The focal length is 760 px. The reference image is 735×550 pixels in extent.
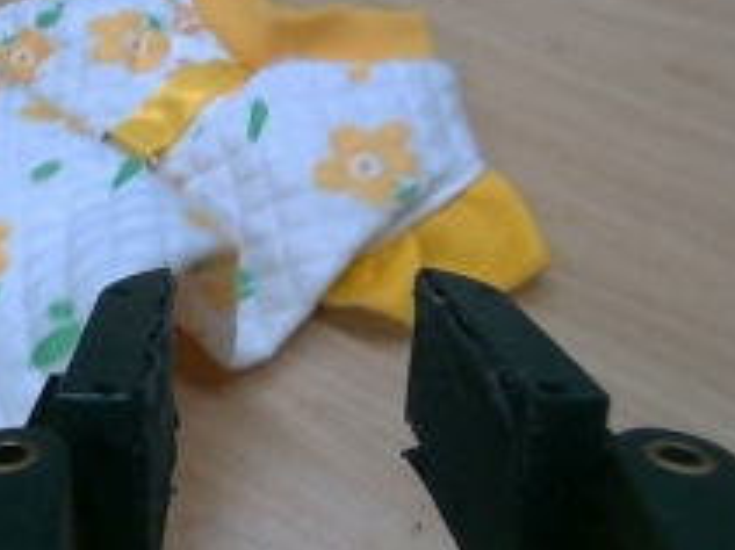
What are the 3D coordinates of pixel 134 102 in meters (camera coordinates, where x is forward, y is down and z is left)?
(0.241, -0.057, 0.077)

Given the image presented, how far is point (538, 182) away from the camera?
24.3 centimetres

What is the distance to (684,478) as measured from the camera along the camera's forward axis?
0.070 m

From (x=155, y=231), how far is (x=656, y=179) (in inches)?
6.21

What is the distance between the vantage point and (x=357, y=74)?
0.227m

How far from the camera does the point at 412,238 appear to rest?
21.3cm

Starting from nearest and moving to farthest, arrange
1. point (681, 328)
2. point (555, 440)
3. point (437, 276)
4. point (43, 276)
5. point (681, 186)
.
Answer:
1. point (555, 440)
2. point (437, 276)
3. point (43, 276)
4. point (681, 328)
5. point (681, 186)

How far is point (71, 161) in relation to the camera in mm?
172

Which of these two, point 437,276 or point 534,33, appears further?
point 534,33

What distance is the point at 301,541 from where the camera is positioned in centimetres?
16.8

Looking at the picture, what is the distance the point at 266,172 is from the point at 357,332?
0.169ft

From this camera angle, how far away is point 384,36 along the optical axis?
9.55 inches

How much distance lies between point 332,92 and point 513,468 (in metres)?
0.165

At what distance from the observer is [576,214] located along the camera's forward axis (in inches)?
9.23

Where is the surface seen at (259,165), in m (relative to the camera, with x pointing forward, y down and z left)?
(0.213, -0.031, 0.031)

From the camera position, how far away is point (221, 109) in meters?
0.228

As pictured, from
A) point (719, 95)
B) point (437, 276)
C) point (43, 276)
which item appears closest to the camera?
point (437, 276)

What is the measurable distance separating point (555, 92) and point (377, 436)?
0.145m

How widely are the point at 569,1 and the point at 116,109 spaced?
6.99 inches

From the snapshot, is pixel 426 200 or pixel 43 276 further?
pixel 426 200

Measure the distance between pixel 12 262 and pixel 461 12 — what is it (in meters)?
0.207

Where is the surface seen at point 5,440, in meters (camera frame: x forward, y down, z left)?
(0.063, 0.015, 0.032)

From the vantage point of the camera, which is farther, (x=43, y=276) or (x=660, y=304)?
(x=660, y=304)
